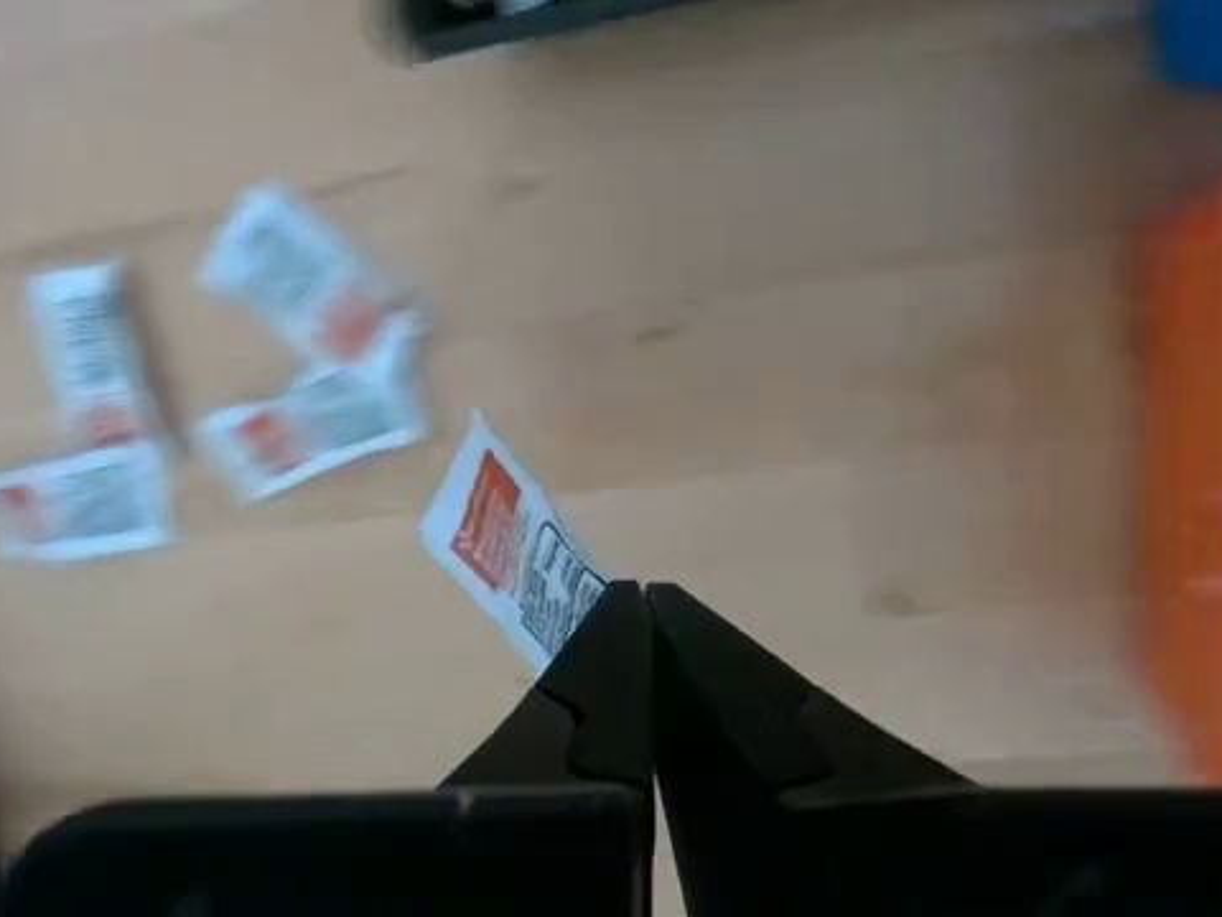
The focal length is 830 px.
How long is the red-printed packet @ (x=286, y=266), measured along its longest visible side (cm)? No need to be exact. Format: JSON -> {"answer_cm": 6}
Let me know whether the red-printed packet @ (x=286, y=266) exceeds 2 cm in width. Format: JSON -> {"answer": true}
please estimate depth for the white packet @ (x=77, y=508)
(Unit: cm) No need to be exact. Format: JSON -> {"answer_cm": 26}
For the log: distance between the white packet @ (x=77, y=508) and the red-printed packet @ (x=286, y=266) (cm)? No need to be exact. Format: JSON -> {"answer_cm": 11}
